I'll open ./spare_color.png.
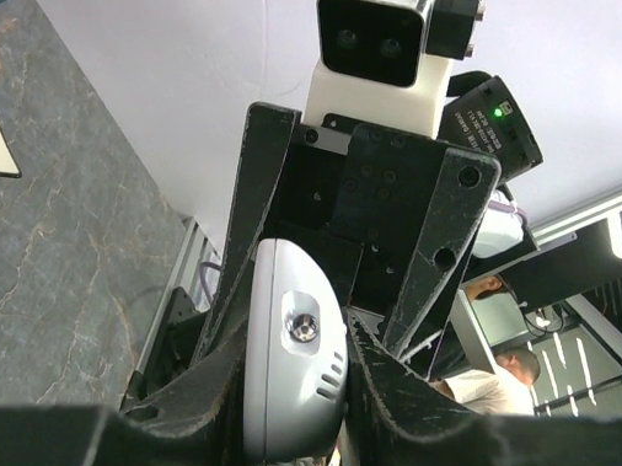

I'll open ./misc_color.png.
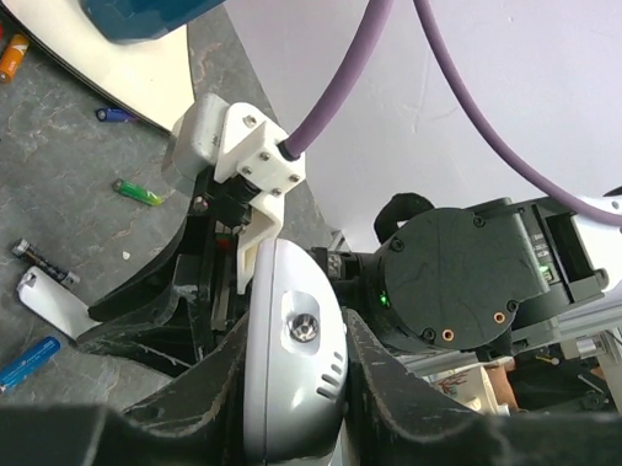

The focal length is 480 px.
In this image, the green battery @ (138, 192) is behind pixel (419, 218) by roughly 0.19 m.
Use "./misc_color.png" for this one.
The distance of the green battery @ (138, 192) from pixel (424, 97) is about 0.52 m.
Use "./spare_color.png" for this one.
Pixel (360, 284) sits 0.21 m from the camera.
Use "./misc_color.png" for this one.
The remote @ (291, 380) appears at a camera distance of 0.08 m.
